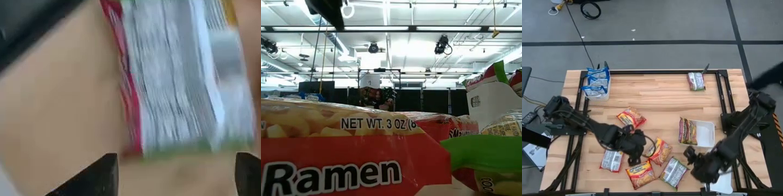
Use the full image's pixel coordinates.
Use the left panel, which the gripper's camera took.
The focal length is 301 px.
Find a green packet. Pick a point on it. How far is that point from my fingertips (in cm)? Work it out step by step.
Where the fingertips would meet: at (181, 163), depth ~ 10.9 cm
Green packet: at (182, 65), depth ~ 21.0 cm
Forward = object depth - fingertip depth = 21.0 - 10.9 = 10.1 cm
Right of the fingertips ~ 1.1 cm
Down from the fingertips ~ -5.1 cm
Distance = sqrt(forward**2 + right**2 + down**2) = sqrt(10.1**2 + 1.1**2 + (-5.1)**2) = 11.4 cm
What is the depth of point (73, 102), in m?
0.225
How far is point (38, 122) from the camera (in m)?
0.220
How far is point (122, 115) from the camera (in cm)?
23.3
